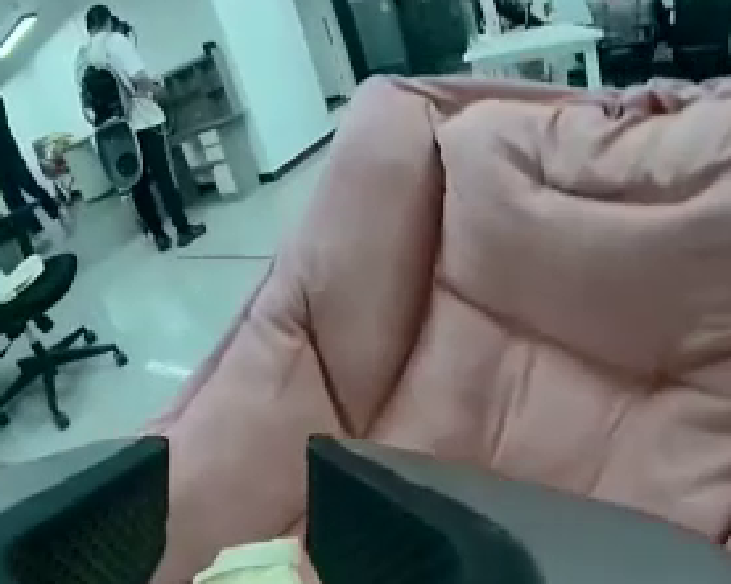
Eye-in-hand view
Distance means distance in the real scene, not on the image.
The distance separating the point at (x=278, y=144) and the point at (x=209, y=500) is roughly 12ft.
The distance separating the point at (x=526, y=104) and the point at (x=30, y=260) is roughly 6ft.
The distance separating the point at (x=225, y=260) and the point at (x=83, y=328) is roughly 3ft.
Of the point at (x=83, y=328) and the point at (x=286, y=225), the lower depth value goes to the point at (x=83, y=328).
Along the camera's viewing axis, the point at (x=30, y=260) is 4ft out.
Comparing the point at (x=209, y=500) with the point at (x=278, y=144), the nearer to the camera is the point at (x=209, y=500).
